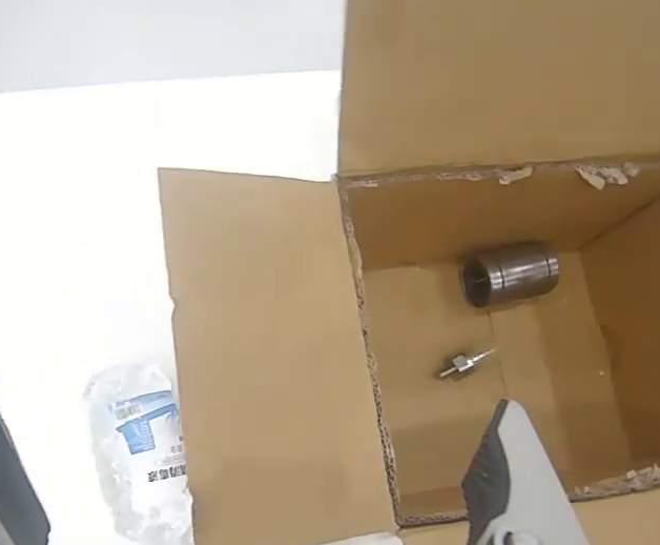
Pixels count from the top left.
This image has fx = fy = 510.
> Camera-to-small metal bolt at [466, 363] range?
47.8 cm
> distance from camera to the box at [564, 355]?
52.6 cm
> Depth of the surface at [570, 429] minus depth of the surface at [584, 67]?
12.9 cm
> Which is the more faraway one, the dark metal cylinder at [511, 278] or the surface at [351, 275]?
the dark metal cylinder at [511, 278]
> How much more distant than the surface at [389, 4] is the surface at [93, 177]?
18.8 cm
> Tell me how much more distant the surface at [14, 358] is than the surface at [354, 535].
15.4 cm
